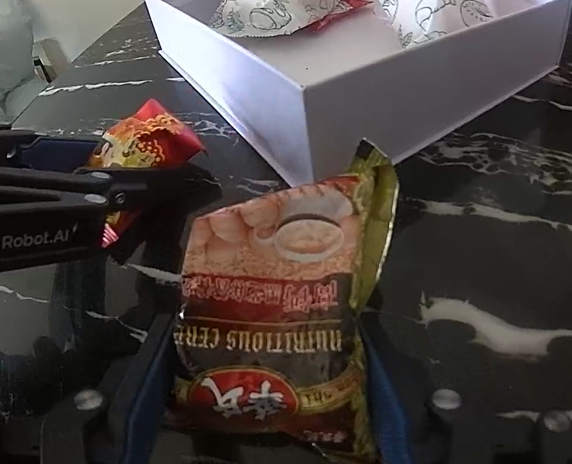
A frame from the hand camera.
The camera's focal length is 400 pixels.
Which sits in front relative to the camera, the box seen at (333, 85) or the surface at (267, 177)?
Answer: The box seen at (333, 85).
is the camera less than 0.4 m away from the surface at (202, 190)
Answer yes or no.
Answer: Yes.
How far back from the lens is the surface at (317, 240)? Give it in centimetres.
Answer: Roughly 10.9 cm.
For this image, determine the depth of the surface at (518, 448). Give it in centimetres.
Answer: Roughly 6.6 cm.
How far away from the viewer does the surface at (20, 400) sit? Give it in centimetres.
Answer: Roughly 12.5 cm.
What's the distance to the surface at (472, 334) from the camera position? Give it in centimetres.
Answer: Roughly 12.3 cm.
